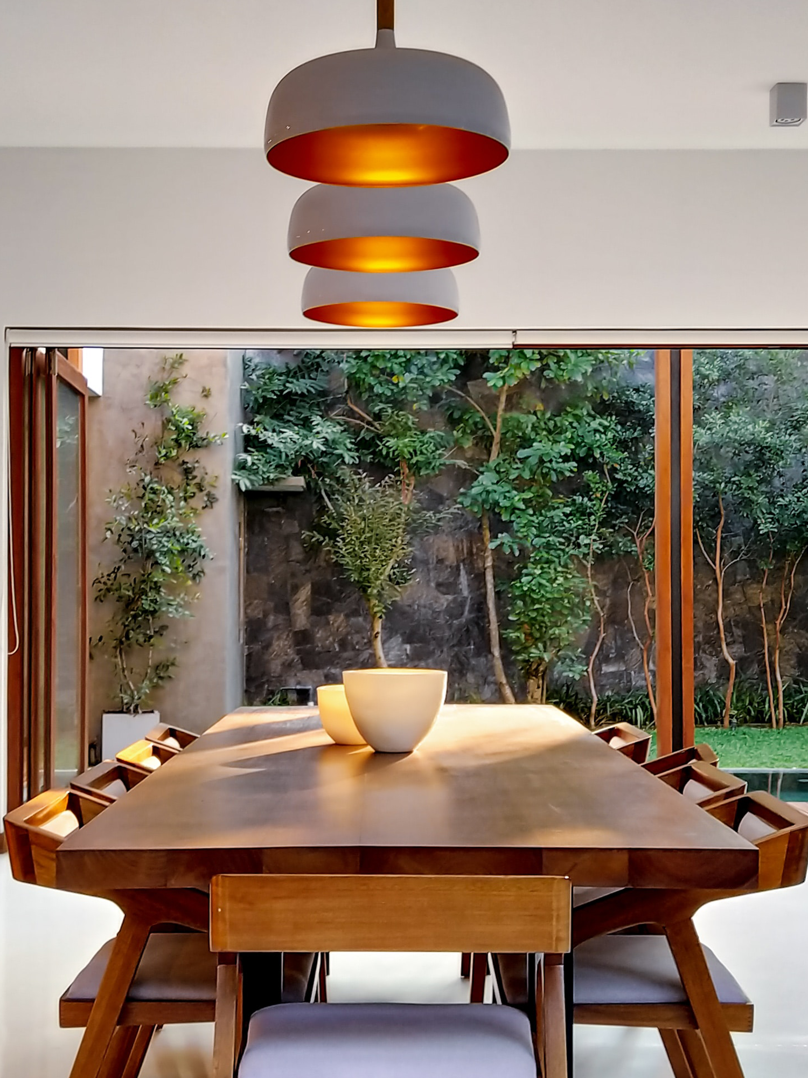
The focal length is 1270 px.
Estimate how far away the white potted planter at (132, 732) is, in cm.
728.1
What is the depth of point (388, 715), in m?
2.65
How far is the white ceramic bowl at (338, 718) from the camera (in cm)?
284.4
